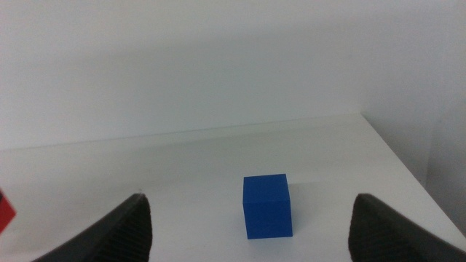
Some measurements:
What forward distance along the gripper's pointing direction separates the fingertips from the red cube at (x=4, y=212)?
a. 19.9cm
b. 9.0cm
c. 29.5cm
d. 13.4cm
a
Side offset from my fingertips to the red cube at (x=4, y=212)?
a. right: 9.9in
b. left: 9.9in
b
